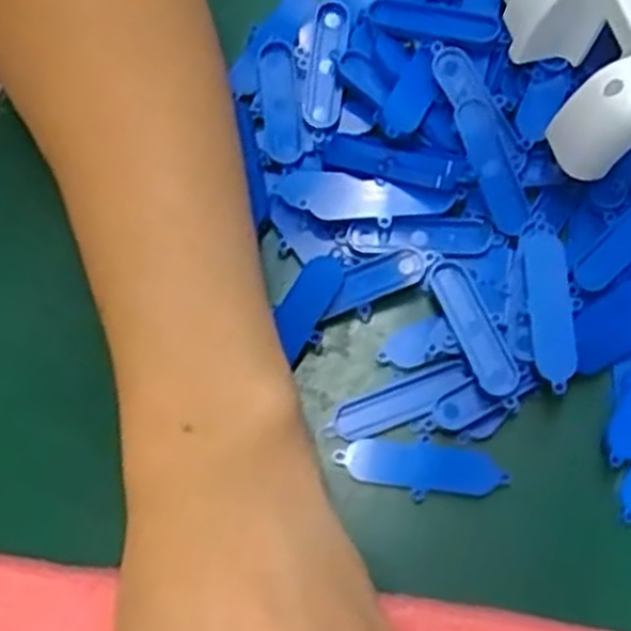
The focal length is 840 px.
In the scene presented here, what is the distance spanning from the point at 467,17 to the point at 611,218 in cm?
9.4

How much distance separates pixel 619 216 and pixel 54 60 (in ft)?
0.643

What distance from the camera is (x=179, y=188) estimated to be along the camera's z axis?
10.53 inches

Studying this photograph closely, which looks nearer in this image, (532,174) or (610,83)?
(610,83)

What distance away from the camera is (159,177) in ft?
0.877

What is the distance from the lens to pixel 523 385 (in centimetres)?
28.4

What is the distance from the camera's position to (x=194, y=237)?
0.264 metres

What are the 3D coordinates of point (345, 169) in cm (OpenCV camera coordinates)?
(1.2, -5.4, 31.1)

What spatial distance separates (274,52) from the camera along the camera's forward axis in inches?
13.08

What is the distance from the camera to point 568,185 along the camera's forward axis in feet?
0.979

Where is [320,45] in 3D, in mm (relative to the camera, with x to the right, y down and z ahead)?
(3, -105, 327)

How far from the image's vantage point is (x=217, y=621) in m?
0.219

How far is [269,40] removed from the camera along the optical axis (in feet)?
1.091

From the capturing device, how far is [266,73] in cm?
33.1

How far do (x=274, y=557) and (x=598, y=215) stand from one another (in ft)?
0.537

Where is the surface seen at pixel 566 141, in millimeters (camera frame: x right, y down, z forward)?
(86, -59, 277)

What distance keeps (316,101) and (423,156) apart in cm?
5.4

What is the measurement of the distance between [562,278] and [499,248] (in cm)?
2.6

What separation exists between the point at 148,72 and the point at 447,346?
0.439 feet
